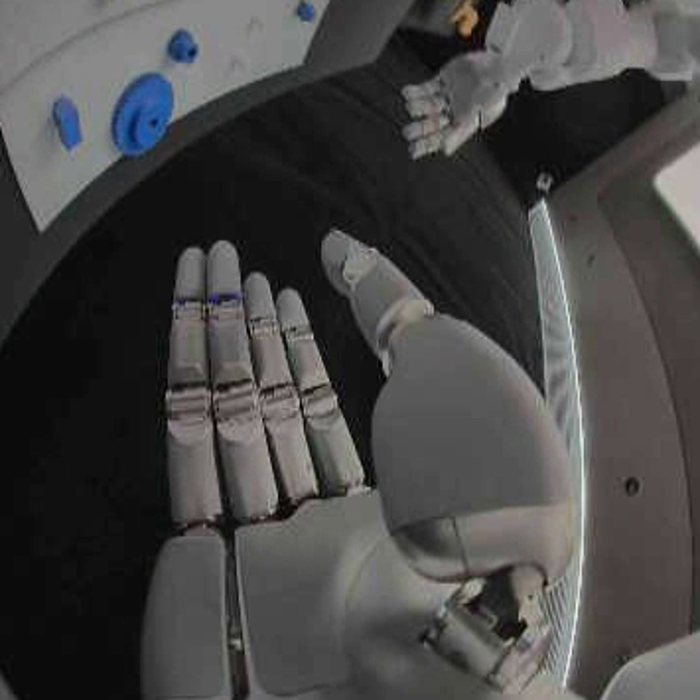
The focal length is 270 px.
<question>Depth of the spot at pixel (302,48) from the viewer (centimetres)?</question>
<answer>About 30 cm.</answer>
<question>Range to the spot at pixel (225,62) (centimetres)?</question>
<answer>20 cm or so.</answer>
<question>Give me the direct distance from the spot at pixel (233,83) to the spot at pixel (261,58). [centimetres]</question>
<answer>It comes to 5 cm.</answer>
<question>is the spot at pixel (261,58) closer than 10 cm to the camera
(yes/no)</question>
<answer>no</answer>
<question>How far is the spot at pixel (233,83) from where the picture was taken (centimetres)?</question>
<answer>Estimated at 24 cm.</answer>
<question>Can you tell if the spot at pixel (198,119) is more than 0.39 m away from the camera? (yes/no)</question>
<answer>no</answer>
